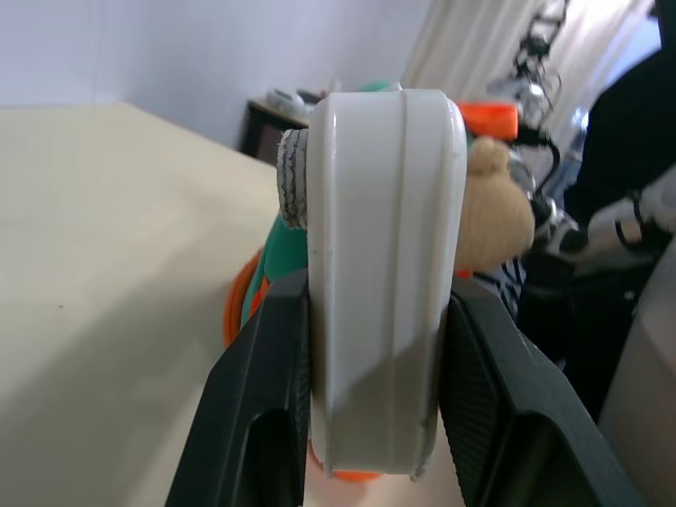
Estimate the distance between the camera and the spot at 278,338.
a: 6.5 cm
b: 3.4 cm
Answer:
a
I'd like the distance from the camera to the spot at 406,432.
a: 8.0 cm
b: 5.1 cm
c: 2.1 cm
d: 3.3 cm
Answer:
a
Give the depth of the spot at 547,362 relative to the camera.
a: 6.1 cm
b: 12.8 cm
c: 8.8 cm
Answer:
a
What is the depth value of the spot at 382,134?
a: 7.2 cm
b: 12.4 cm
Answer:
a
